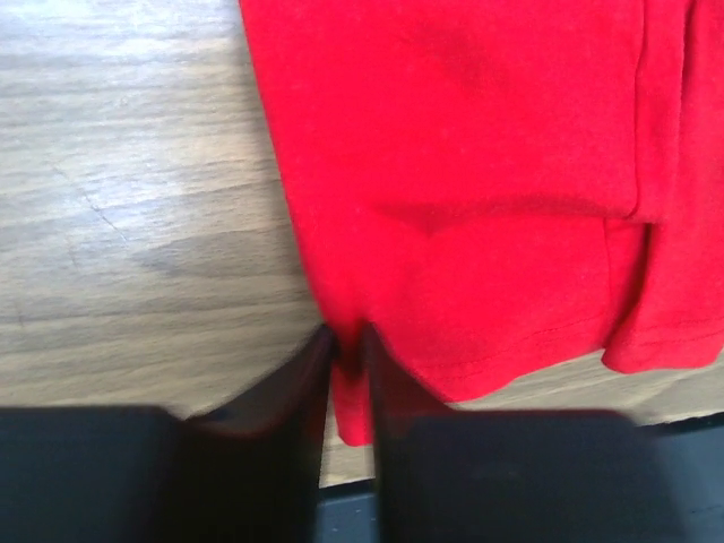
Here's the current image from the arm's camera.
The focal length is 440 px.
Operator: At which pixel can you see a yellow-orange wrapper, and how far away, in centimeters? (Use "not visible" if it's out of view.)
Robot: not visible
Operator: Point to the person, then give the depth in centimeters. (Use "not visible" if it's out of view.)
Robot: not visible
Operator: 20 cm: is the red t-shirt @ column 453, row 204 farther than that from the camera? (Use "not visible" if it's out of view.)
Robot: no
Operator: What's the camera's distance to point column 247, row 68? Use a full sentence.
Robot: Point column 247, row 68 lies at roughly 11.3 cm from the camera.
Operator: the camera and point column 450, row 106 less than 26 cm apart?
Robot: yes
